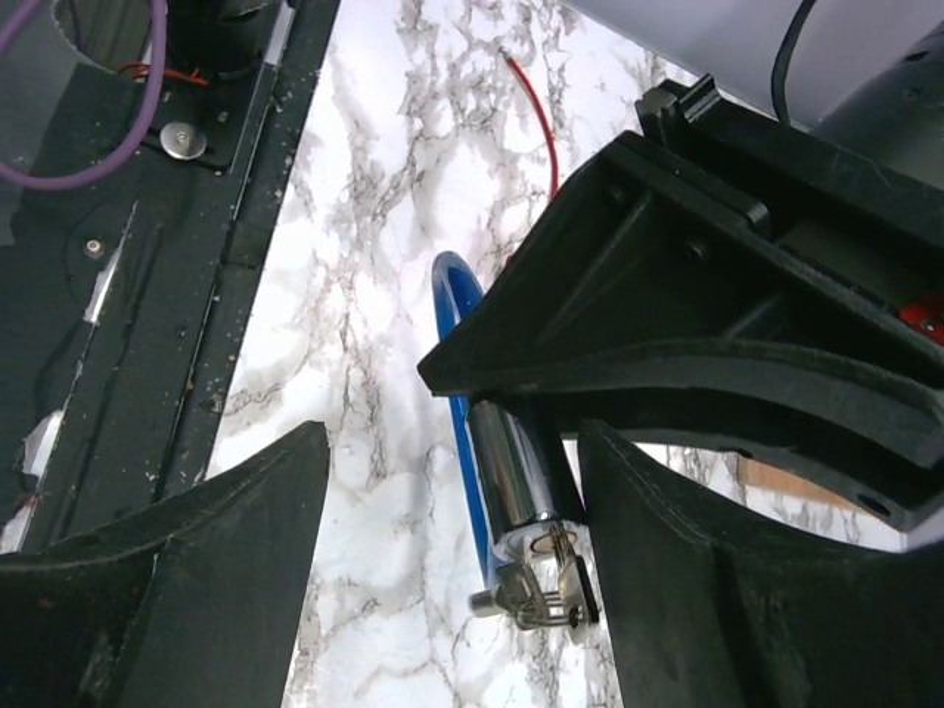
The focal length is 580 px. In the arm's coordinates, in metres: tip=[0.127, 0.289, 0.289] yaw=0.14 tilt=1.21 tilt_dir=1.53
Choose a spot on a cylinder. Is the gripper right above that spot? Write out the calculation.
Cylinder: at (525, 478)
Where the gripper would land: (298, 497)
Error right in the image ≈ 0.014 m
Error up in the image ≈ -0.013 m, after correcting for the viewing angle (in raw pixels, the point is above the landing spot)
Image right, in the arm's axes = (cos(yaw), sin(yaw)) = (cos(0.14), sin(0.14)) = (0.990, 0.140)
Image up, in the arm's axes = (-sin(yaw), cos(yaw)) = (-0.140, 0.990)
Move = error right * image right + error up * image up = 0.014 * (0.990, 0.140) + (-0.013) * (-0.140, 0.990) = (0.016, -0.011) m
New position = tip + move = (0.127, 0.289) + (0.016, -0.011) = (0.143, 0.278) m
Distance to move = sqrt(0.016^2 + (-0.011)^2) = 0.019 m
Lined up (within 0.02 m)? 0.019 < 0.02, so yes
